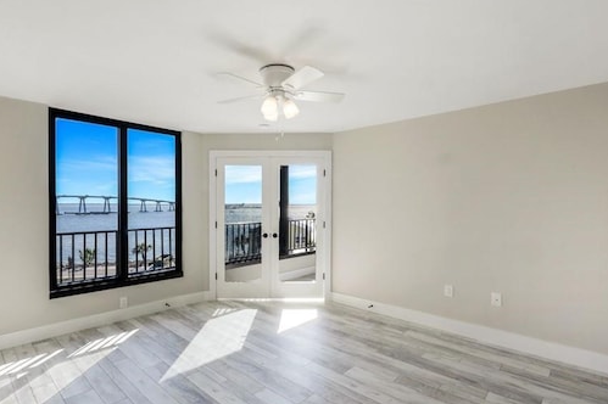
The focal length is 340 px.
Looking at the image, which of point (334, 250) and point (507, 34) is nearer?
point (507, 34)

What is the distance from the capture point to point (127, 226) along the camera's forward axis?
4162 millimetres

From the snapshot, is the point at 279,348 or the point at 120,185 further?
the point at 120,185

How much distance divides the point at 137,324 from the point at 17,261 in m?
1.40

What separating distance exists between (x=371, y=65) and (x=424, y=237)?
7.53ft

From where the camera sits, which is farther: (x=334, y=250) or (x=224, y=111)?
(x=334, y=250)

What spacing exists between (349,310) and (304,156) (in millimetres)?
2244

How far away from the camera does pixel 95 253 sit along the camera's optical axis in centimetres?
418

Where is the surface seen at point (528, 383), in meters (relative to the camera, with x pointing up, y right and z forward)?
(-1.47, 1.80, 2.79)

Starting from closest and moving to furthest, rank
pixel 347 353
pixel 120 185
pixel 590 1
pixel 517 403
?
pixel 590 1 < pixel 517 403 < pixel 347 353 < pixel 120 185

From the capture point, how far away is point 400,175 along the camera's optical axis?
14.3 ft

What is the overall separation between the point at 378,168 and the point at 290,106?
7.19 ft

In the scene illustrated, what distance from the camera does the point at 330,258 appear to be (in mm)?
4957

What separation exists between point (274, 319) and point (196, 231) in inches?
68.0

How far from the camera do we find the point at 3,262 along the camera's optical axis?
317 centimetres

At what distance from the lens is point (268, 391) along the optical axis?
2533 mm

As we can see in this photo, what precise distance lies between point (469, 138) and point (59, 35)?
12.3ft

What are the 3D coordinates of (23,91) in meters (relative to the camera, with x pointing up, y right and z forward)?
(1.02, -2.60, 3.08)

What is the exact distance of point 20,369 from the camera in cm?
275

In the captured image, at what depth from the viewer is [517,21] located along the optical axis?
207 centimetres

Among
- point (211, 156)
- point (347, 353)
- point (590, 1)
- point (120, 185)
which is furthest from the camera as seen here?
point (211, 156)

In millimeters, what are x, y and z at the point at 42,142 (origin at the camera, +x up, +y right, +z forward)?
(616, -2744, 3452)

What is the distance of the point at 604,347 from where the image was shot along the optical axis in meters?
3.03
